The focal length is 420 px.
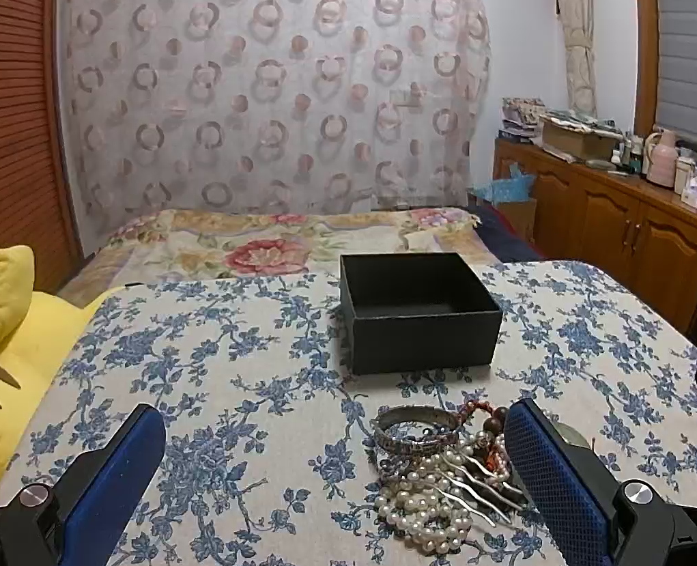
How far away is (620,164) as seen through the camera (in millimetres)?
1610

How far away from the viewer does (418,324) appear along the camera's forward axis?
331 mm

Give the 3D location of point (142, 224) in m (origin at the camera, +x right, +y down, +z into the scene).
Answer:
(-0.725, -0.209, 1.347)

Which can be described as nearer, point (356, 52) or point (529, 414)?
point (529, 414)

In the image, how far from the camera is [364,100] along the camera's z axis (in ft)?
6.81

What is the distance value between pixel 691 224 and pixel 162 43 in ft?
7.98

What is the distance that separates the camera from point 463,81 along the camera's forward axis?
2077 millimetres

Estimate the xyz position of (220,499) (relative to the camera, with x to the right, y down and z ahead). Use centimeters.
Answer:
(-8.1, 13.7, 23.3)

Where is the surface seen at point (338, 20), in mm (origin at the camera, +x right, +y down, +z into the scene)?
(-39, -1354, 1862)

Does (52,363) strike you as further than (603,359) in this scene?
Yes

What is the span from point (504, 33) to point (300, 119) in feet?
4.30

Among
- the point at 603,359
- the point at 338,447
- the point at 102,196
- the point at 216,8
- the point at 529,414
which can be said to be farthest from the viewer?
the point at 102,196

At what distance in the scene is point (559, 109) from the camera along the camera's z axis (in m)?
2.13

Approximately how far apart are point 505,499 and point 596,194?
1.71m

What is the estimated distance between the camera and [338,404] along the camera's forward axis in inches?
12.55

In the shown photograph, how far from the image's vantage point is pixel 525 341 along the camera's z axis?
1.291ft

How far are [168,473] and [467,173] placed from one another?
7.694 ft

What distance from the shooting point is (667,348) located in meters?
0.37

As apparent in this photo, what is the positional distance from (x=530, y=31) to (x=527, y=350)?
8.033 ft

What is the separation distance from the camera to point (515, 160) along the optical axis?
6.980 ft

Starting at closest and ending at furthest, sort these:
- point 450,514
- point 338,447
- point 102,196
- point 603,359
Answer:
point 450,514 → point 338,447 → point 603,359 → point 102,196

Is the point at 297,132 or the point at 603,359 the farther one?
the point at 297,132

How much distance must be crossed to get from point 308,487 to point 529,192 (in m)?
2.08
